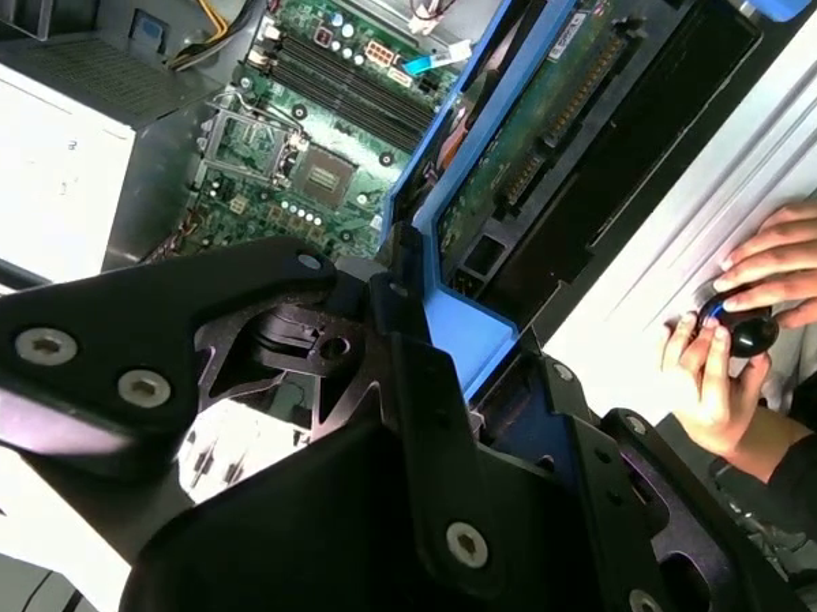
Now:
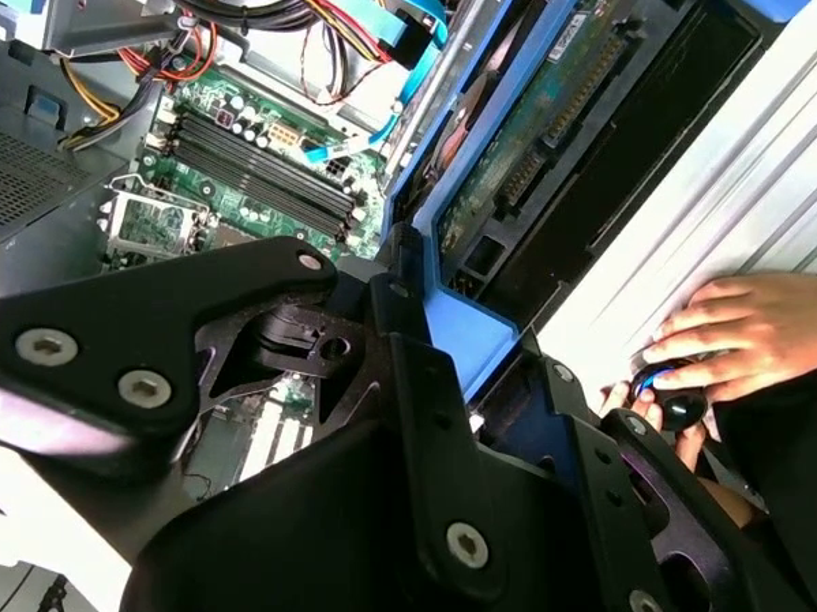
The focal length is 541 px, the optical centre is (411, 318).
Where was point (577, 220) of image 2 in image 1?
moved
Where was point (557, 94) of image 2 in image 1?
moved
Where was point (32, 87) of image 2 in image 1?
[137, 11]
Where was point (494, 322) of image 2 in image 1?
moved
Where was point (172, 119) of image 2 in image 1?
[276, 35]
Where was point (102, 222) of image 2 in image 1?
[202, 141]
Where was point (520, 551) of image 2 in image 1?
on the gripper
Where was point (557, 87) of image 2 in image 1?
moved
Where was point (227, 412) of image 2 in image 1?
hidden
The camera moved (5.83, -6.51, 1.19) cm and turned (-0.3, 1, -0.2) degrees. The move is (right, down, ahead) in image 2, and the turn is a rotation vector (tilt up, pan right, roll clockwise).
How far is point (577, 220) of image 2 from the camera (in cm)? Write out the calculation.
Match in image 1: it moved, so can't triangulate
Estimated depth ~ 13.2 cm
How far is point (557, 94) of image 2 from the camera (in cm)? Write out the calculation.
Match in image 1: it moved, so can't triangulate
Estimated depth ~ 12.6 cm
